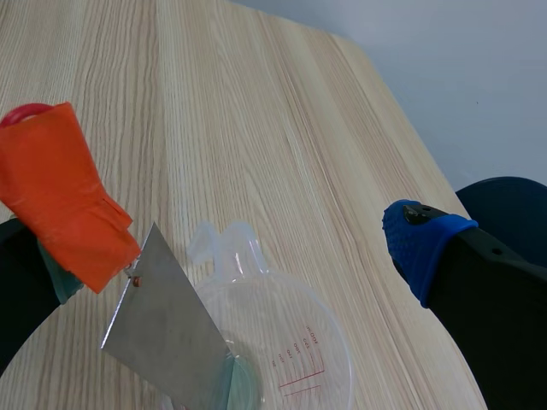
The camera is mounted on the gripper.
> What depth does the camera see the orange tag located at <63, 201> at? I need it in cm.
7.1cm
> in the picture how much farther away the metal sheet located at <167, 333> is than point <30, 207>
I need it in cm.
5.8cm
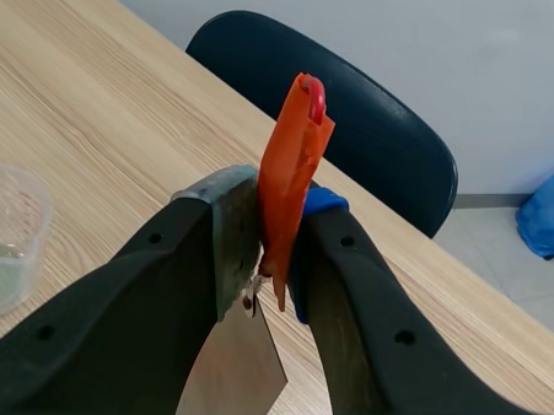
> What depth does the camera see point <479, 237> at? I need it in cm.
181.4cm
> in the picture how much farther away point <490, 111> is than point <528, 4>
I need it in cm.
29.8cm
